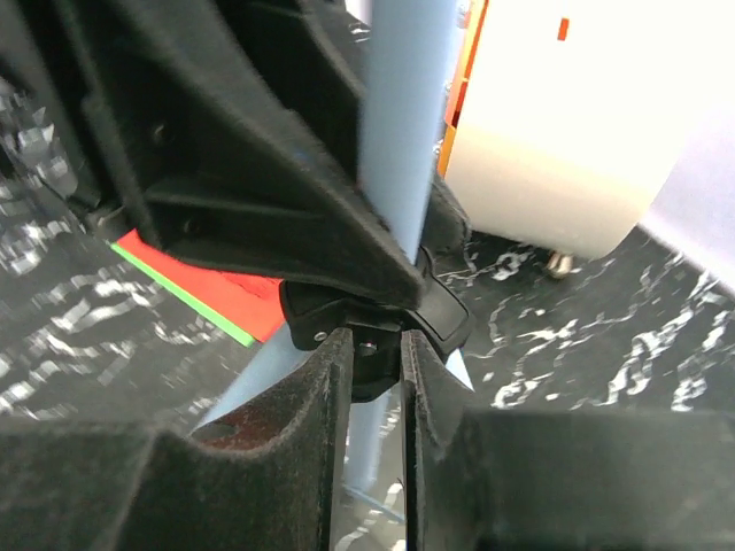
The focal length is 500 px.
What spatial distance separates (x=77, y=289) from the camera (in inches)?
18.95

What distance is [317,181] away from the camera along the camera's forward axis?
0.12 metres

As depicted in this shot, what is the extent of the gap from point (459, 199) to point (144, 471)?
0.41 meters

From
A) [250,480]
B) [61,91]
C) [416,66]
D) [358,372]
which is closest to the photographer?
[250,480]

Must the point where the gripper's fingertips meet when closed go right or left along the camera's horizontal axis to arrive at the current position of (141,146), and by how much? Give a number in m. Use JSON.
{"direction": "left", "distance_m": 0.058}

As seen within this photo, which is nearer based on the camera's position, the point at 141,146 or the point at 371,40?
the point at 371,40

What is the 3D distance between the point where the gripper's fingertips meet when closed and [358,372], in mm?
12

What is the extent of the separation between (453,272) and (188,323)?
0.26 m

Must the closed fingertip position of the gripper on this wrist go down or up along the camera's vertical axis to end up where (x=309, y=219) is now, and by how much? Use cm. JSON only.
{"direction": "up", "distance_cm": 3.4}

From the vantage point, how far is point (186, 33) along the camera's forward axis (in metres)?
0.10

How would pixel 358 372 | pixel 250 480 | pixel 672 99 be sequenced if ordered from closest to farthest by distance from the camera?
pixel 250 480 < pixel 358 372 < pixel 672 99

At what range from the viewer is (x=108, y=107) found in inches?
4.62

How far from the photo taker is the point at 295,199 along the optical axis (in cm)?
12.8

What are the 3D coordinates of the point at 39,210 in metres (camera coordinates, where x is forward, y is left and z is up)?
(0.538, 0.340, 0.067)

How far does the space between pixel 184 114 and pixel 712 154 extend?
0.55 meters

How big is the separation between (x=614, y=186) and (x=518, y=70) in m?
0.12

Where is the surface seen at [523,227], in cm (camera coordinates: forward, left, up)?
(44.7, -14.3, 4.4)

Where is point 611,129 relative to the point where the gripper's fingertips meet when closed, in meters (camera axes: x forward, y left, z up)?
(0.201, -0.175, 0.126)

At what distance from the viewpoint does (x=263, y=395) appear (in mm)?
95

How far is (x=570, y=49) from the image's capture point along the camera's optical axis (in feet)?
1.13

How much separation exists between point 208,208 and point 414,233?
60 mm

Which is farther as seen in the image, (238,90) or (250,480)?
(238,90)

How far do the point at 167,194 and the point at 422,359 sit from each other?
81 mm

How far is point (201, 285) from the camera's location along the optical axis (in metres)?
0.49

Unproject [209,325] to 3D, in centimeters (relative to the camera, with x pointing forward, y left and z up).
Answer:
(46.5, 14.3, -4.6)

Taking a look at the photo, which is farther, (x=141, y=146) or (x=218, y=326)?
(x=218, y=326)

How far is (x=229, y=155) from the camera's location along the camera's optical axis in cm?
13.0
